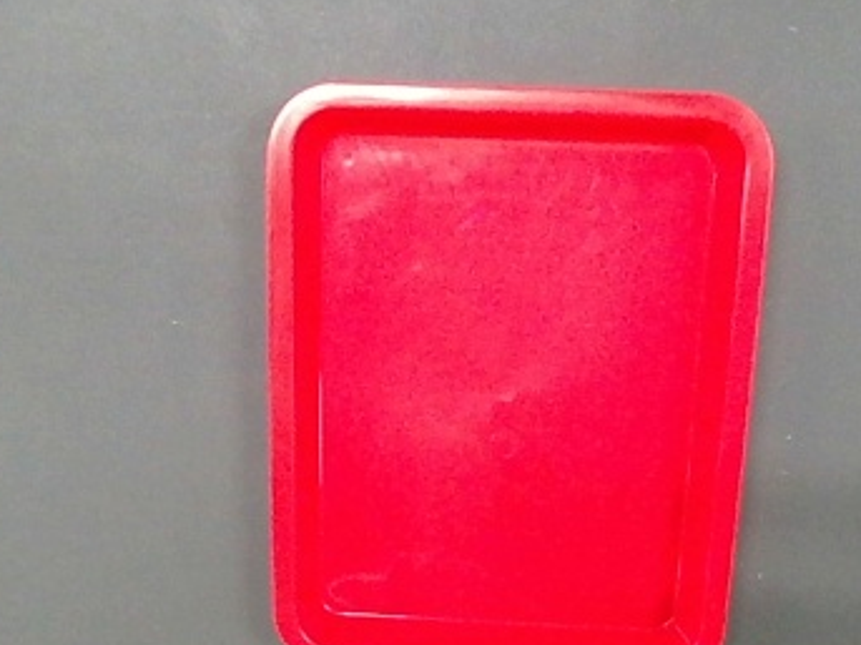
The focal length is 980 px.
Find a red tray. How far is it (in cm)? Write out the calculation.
Location: (513, 269)
Edges: (272, 379), (749, 389)
Apparent span = √((749 − 272)² + (389 − 379)²) = 477 px
Real span ≈ 26.3 cm
Distance from the camera = focal length × real span / apparent span = 980 × 26.3 / 477 = 54.0 cm
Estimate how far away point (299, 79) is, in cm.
52.5
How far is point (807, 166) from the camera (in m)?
0.528
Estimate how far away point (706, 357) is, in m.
0.547
